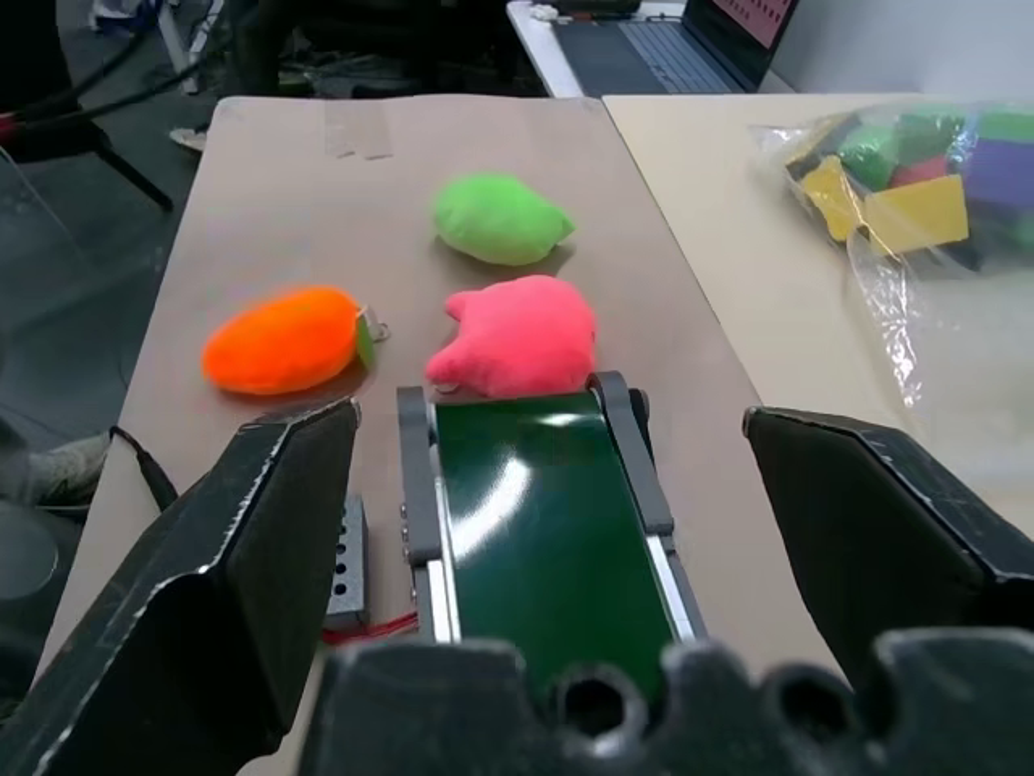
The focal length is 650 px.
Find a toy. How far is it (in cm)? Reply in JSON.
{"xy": [525, 338], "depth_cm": 36.6}
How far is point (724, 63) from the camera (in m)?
1.01
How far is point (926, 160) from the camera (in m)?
0.50
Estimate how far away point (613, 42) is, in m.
1.09
